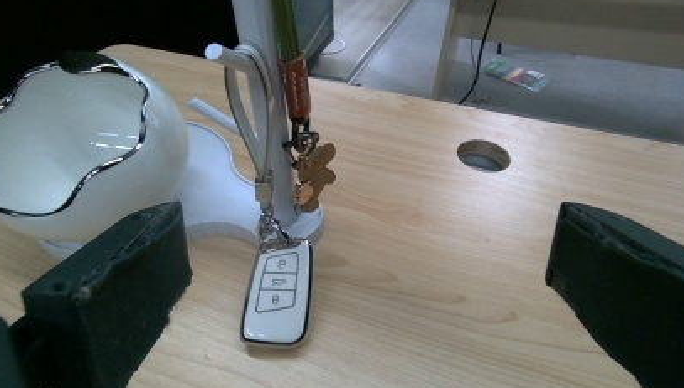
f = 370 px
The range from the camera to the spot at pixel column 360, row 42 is 2.065 meters.
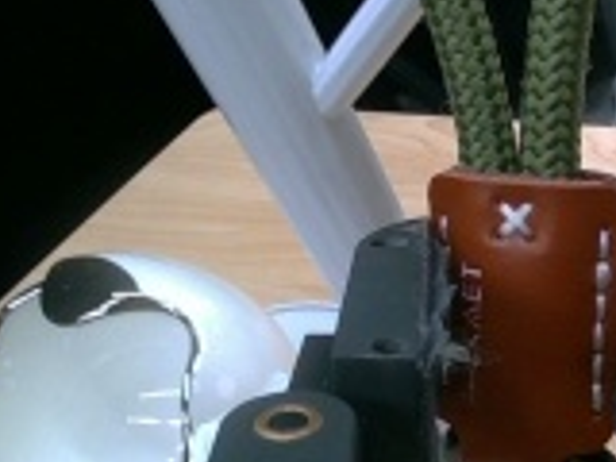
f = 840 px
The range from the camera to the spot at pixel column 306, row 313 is 0.383 meters.
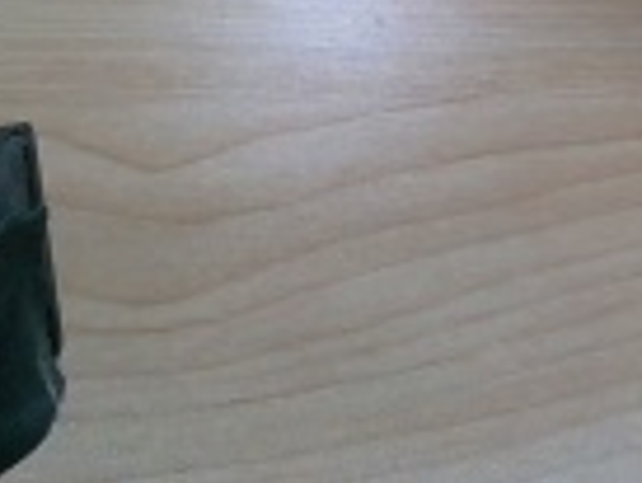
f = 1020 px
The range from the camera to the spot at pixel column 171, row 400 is 0.134 meters.
